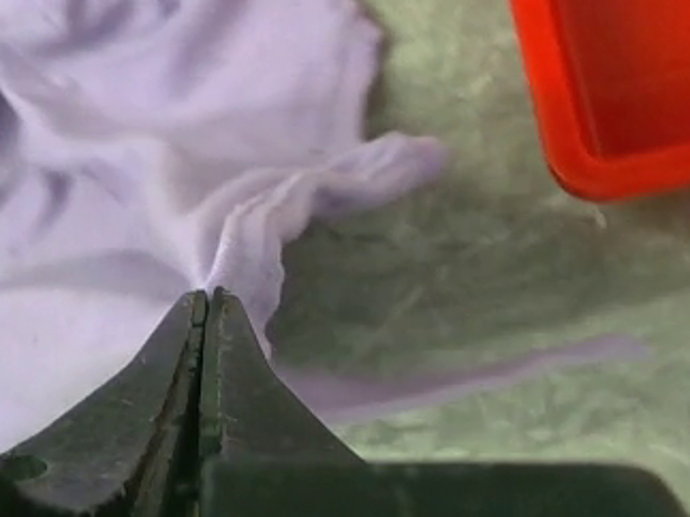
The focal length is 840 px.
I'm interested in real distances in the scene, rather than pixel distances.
Point (163, 221) and point (67, 468): distance? Round it. Reply in plain English.
Answer: Around 33cm.
Point (554, 409) and point (575, 304): distance? Round it. Reply in plain English.
Answer: Around 5cm.
Point (178, 54) and point (438, 110): distance? Round it. Reply in plain English.
Answer: Around 14cm.
the depth at point (575, 304)? Round it. Reply in plain English.
Answer: It's 38cm away.
